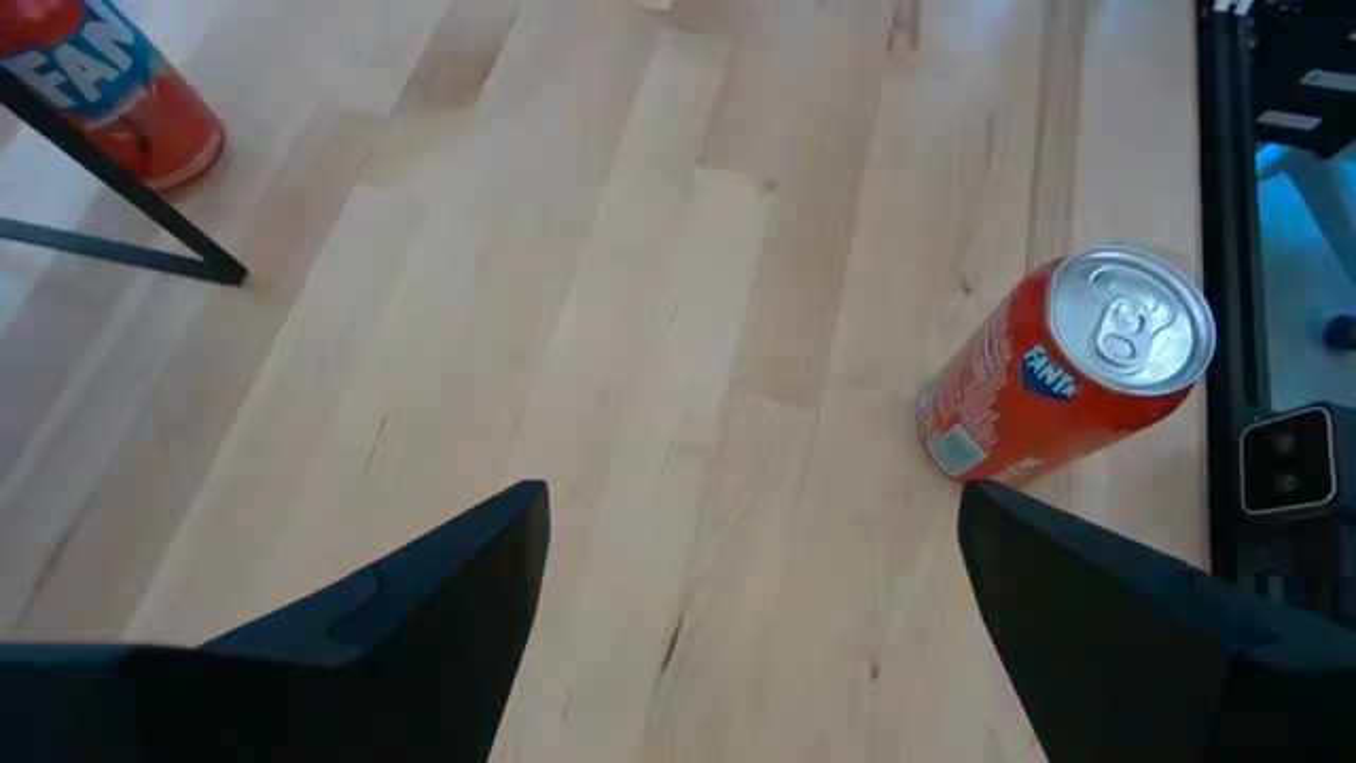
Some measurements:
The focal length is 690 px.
- Depth reading at the red can at (x=1068, y=365)? I need it in centimeters. Number only.
= 21.8
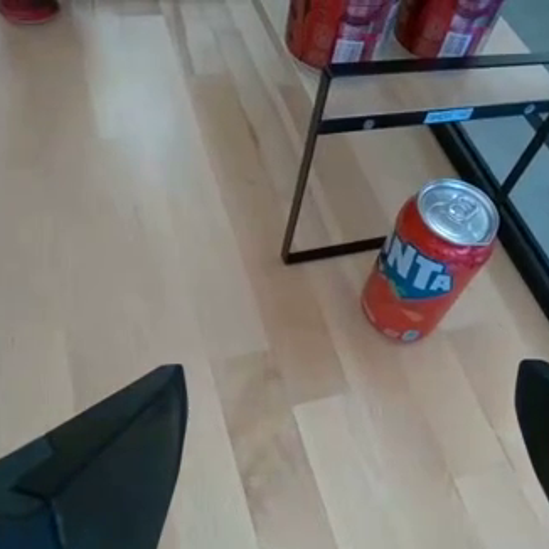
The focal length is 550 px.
- Depth reading at the orange Fanta can at (x=431, y=260)? I need it in centimeters. Number only.
= 34.5
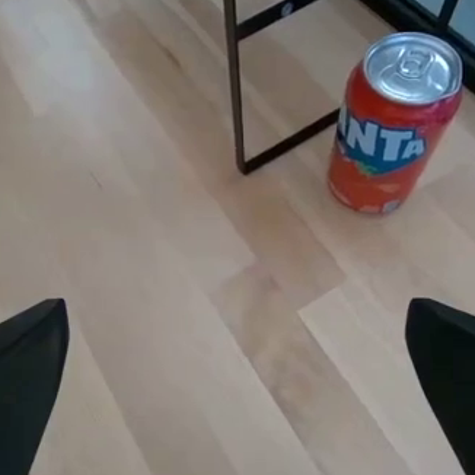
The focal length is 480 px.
- Depth reading at the orange can at (x=389, y=124)? I need it in centimeters. Number only.
= 27.4
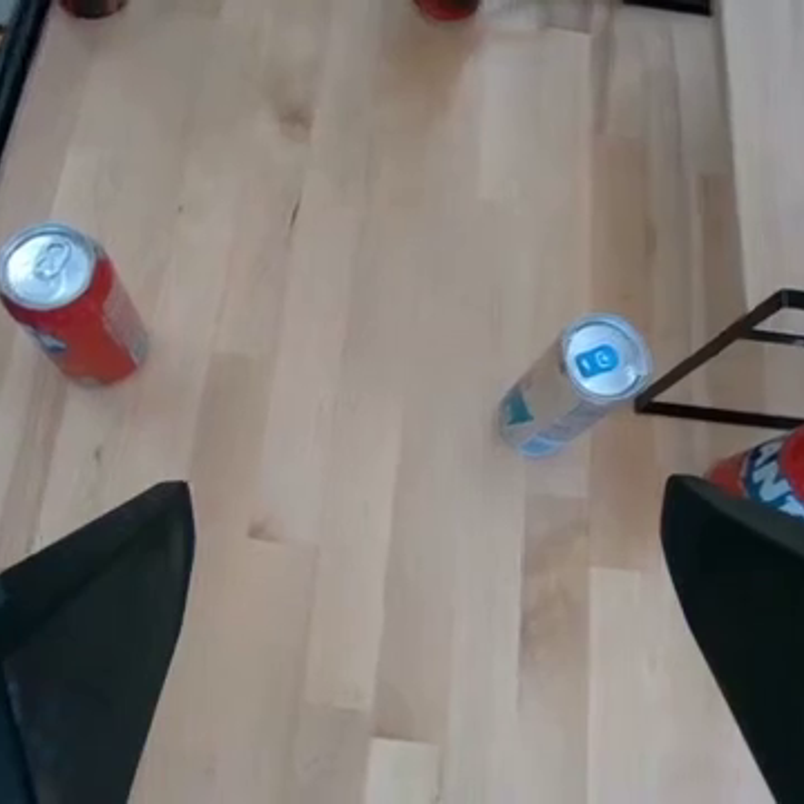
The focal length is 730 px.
- Depth reading at the silver-and-blue can at (x=575, y=385)? I need it in centimeters. Number only.
= 40.3
